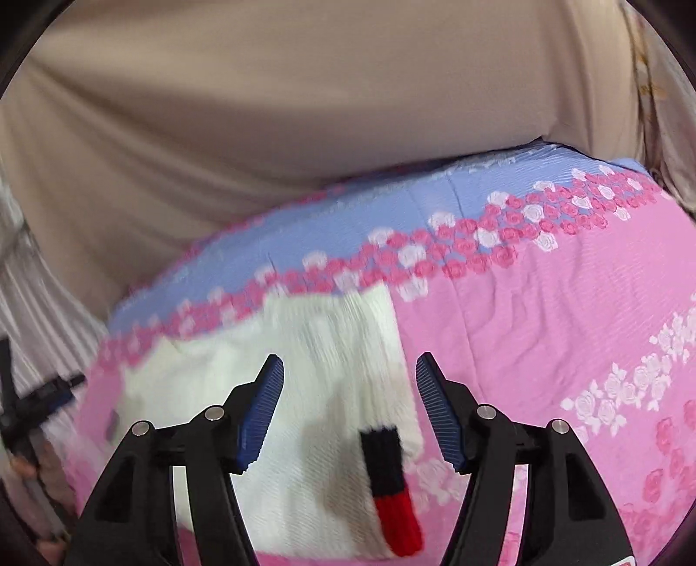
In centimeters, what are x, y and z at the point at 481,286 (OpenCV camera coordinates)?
(14.4, -0.5, 26.8)

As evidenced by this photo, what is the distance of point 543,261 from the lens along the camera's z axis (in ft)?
0.83

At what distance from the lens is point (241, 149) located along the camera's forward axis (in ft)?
1.37

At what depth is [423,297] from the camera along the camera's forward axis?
28.6 centimetres

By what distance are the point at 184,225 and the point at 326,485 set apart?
64.7cm

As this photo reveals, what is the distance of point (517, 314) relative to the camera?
23.0 cm

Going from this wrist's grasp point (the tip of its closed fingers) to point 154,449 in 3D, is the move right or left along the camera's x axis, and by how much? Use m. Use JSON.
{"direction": "left", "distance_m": 0.058}

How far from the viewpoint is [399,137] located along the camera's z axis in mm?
400

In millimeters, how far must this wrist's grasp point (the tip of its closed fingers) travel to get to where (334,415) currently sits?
114

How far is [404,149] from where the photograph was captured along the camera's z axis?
42.8 centimetres

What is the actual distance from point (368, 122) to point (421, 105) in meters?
0.09

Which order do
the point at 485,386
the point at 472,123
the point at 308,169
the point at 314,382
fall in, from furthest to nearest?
the point at 308,169
the point at 472,123
the point at 314,382
the point at 485,386

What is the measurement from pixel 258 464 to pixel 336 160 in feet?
1.59

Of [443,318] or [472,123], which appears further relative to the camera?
[472,123]

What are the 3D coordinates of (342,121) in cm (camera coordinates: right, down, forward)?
(-1.0, -27.2, 37.0)

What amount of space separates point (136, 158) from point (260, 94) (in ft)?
1.03

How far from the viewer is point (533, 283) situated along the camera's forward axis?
24.4 centimetres

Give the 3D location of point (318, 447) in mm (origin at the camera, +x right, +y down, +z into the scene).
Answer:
(-26, 135, 203)

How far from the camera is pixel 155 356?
0.36 m

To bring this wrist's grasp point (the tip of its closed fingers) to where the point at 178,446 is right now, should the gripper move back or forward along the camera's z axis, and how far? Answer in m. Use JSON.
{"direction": "back", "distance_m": 0.071}

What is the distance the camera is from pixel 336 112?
35.4cm

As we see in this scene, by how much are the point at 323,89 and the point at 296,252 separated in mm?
263

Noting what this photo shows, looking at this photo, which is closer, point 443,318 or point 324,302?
point 443,318

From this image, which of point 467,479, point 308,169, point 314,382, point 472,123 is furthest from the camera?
point 308,169

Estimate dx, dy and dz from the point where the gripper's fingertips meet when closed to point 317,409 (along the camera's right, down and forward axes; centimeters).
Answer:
(-3.0, 7.1, 9.8)

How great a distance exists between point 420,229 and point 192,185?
0.47 m

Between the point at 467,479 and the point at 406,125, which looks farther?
the point at 406,125
